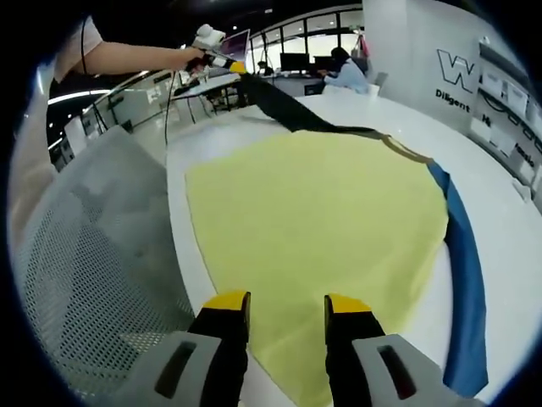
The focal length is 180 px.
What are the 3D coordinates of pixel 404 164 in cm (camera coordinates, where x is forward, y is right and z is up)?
(26.2, 22.5, 8.7)

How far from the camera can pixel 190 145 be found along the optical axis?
39.8 cm

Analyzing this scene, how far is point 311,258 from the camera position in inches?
6.46

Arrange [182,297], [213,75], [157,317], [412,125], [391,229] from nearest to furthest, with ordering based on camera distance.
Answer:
[157,317], [182,297], [391,229], [412,125], [213,75]

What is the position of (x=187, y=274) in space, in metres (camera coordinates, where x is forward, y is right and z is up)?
(0.160, -0.096, -0.065)

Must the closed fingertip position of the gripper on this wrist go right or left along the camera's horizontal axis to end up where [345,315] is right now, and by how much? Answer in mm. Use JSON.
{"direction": "right", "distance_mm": 23}

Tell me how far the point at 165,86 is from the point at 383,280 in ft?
20.834

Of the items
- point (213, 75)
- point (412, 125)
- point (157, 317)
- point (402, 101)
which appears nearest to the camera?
point (157, 317)

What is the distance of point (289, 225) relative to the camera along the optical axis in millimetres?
193

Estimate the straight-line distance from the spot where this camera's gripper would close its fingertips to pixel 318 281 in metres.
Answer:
0.030

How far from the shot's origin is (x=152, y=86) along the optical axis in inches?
135.58

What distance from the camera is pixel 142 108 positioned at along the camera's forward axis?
3.651m

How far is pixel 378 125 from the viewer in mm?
415

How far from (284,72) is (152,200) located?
116.41 inches

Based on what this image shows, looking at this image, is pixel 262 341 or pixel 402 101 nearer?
pixel 262 341

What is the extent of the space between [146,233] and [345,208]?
9.66 inches

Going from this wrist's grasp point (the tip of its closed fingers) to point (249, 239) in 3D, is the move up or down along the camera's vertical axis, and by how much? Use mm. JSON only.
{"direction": "up", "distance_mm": 26}

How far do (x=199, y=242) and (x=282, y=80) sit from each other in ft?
8.601

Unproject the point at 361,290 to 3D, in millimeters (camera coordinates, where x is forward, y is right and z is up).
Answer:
(135, 70, -69)

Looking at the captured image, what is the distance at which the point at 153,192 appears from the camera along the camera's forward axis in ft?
0.797

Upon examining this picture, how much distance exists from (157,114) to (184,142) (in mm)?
5795

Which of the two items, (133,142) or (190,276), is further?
(133,142)

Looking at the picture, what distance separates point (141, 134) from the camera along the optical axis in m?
3.298

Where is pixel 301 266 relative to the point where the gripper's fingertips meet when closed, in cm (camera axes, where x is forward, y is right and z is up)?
(3.1, 0.8, 0.5)

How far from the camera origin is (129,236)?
148mm

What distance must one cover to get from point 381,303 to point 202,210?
229mm
